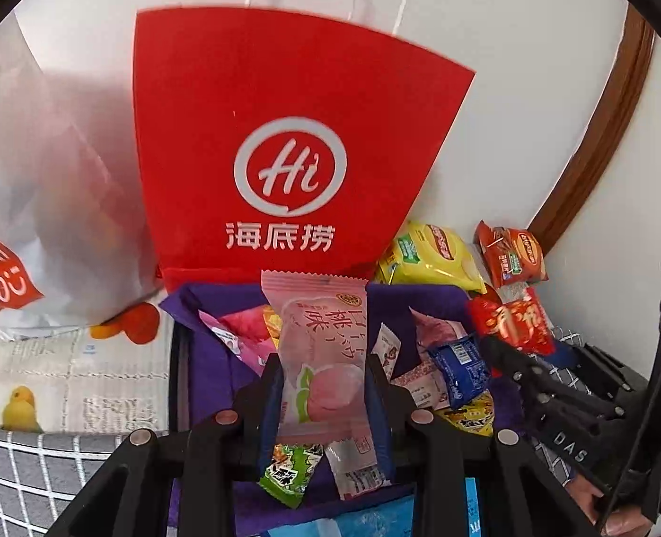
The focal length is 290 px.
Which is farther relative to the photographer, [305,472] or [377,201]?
[377,201]

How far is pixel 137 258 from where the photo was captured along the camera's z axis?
0.781ft

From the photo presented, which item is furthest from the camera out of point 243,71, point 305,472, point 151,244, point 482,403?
point 151,244

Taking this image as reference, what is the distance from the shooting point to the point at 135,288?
24.3cm

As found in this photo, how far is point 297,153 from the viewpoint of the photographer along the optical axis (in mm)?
195

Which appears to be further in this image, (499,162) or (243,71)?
(499,162)

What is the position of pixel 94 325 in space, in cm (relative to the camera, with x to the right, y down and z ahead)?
(-24.1, 5.3, 22.1)

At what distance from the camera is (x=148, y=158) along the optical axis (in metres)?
0.160

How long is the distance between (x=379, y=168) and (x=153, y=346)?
0.843 feet

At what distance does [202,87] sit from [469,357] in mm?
294

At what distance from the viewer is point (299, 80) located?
0.505 ft

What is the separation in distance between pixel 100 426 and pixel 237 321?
0.528 ft

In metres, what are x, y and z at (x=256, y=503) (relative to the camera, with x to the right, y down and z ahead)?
(-0.052, 0.167, 0.153)

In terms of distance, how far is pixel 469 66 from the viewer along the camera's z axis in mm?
263

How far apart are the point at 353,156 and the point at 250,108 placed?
8.3 cm

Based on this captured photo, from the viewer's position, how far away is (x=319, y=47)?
0.455ft

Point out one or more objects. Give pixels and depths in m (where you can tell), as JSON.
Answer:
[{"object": "red packet", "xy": [513, 323], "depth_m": 0.161}, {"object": "red paper bag", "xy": [280, 149], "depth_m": 0.189}, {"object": "purple-lined box", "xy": [205, 361], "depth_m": 0.230}, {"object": "pink peach snack packet", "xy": [321, 338], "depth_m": 0.103}, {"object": "white plastic bag", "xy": [20, 172]}]

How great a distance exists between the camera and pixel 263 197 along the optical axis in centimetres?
21.6
